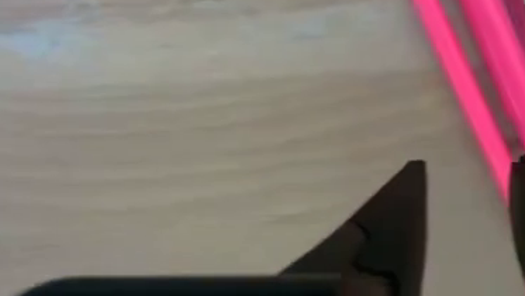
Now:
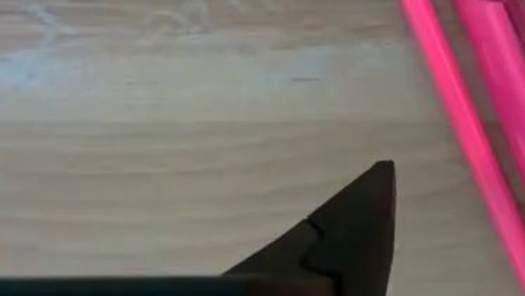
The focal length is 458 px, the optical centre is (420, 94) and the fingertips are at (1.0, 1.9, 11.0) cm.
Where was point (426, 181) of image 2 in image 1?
[424, 124]
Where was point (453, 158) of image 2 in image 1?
[447, 102]
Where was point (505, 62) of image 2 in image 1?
[490, 15]
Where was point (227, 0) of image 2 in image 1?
out of view
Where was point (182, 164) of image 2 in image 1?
[203, 121]
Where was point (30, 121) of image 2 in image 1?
[55, 88]
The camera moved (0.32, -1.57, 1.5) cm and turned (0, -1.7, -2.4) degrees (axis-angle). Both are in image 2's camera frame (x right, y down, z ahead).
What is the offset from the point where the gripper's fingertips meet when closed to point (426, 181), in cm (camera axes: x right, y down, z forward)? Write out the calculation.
Same point in image 1: (424, 124)
Lens distortion: small
Without the rotation = (424, 124) rotated by (0, 1.7, 2.4) degrees = (436, 124)
Parallax in y = 124 − 181 = -57 px
Pixels from centre = 124 − 94 = 30 px
Depth = (focal length × move down − pixels from centre × move ahead) ÷ parallax = (458 × (-1.57) − 30 × 1.5) ÷ (-57) = (-719.06 − 45) ÷ (-57) = -764.06 ÷ (-57) = 13.4 cm
Right of the camera = (x − centre x) × depth ÷ focal length = (426 − 420) × 13.4 ÷ 458 = 0.2 cm
Down from the camera = (y − centre y) × depth ÷ focal length = (181 − 94) × 13.4 ÷ 458 = 2.5 cm
Offset = (right, down, depth) − fingertips = (0.2, 2.5, 13.4) − (1.0, 1.9, 11.0) = (-0.8, 0.6, 2.4) cm
Between the fingers? no
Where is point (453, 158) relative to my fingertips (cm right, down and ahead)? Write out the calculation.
Same point in image 1: (447, 102)
Lens distortion: small
Without the rotation = (447, 102) rotated by (0, 1.7, 2.4) degrees = (460, 103)
Parallax in y = 103 − 158 = -55 px
Pixels from centre = 103 − 94 = 9 px
Depth = (focal length × move down − pixels from centre × move ahead) ÷ parallax = (458 × (-1.57) − 9 × 1.5) ÷ (-55) = (-719.06 − 13.5) ÷ (-55) = -732.56 ÷ (-55) = 13.3 cm
Right of the camera = (x − centre x) × depth ÷ focal length = (453 − 420) × 13.3 ÷ 458 = 1.0 cm
Down from the camera = (y − centre y) × depth ÷ focal length = (158 − 94) × 13.3 ÷ 458 = 1.9 cm
Offset = (right, down, depth) − fingertips = (1.0, 1.9, 13.3) − (1.0, 1.9, 11.0) = (0.0, 0.0, 2.3) cm
Between the fingers? no
